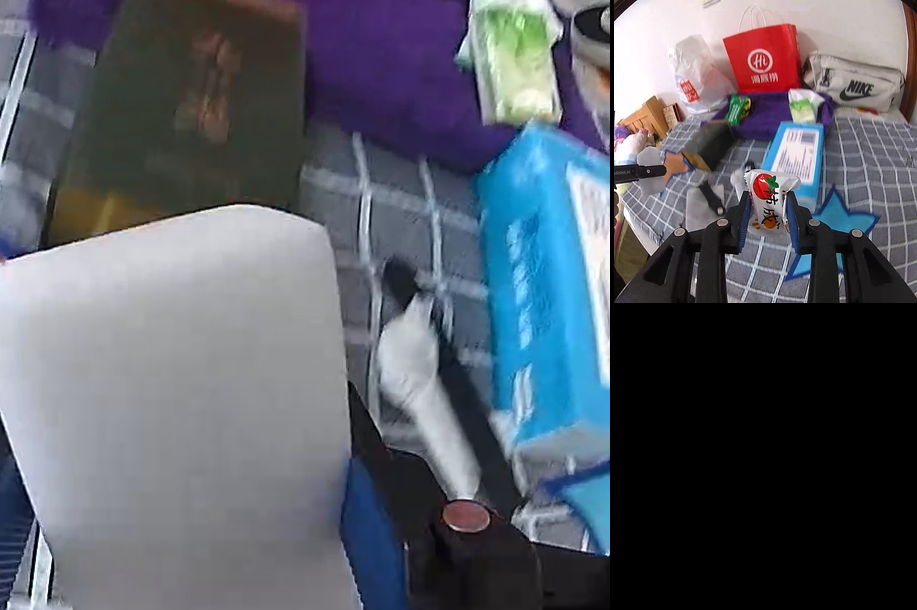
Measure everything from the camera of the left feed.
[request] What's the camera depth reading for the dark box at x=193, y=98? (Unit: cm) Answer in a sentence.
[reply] In this image, the depth of the dark box at x=193, y=98 is roughly 20.2 centimetres.
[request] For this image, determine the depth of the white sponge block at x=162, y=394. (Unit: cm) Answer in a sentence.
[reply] From the viewpoint of this photo, the white sponge block at x=162, y=394 is 8.0 centimetres away.
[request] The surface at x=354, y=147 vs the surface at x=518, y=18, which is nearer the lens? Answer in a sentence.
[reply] Of the surface at x=354, y=147 and the surface at x=518, y=18, the one in front from the camera's view is the surface at x=354, y=147.
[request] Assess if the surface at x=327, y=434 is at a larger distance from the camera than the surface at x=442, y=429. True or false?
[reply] False.
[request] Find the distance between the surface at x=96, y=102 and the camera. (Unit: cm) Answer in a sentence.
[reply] From the look of it, the surface at x=96, y=102 is 18.6 centimetres from the camera.
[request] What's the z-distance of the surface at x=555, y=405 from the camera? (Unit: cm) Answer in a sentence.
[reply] The surface at x=555, y=405 appears at a camera distance of 25.9 centimetres.
